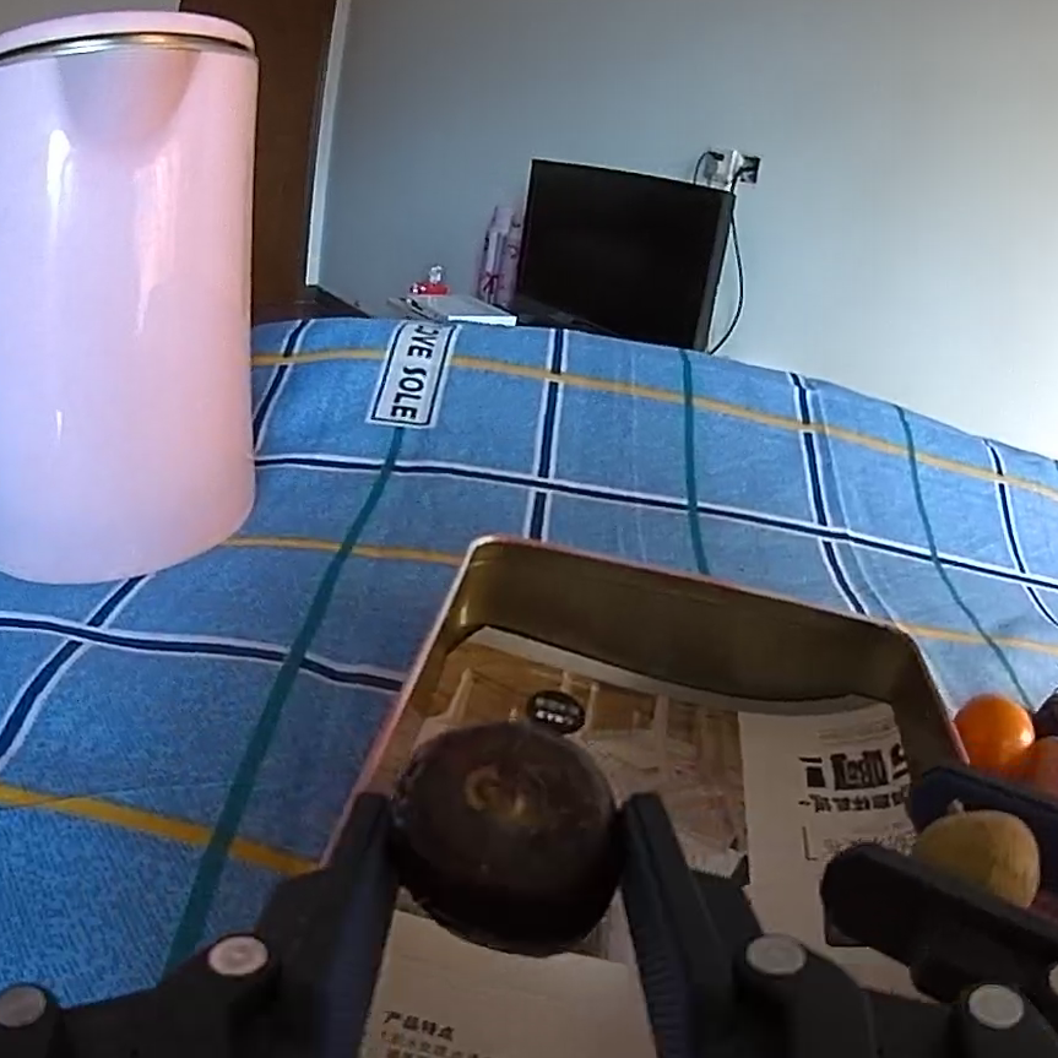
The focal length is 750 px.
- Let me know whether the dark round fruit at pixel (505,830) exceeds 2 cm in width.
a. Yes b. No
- a
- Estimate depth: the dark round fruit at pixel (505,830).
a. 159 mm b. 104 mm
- b
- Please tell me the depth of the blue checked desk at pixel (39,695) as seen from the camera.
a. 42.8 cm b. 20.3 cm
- b
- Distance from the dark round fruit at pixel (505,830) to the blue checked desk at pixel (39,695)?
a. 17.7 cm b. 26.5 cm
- a
